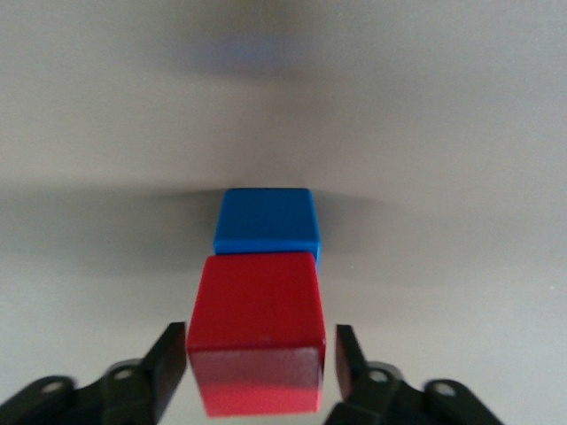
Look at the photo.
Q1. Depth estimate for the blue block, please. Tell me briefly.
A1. The camera is 171 millimetres from the blue block.

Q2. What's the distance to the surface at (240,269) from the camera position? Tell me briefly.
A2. I'd estimate 149 millimetres.

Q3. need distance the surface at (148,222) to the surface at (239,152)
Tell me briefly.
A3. They're about 73 millimetres apart.

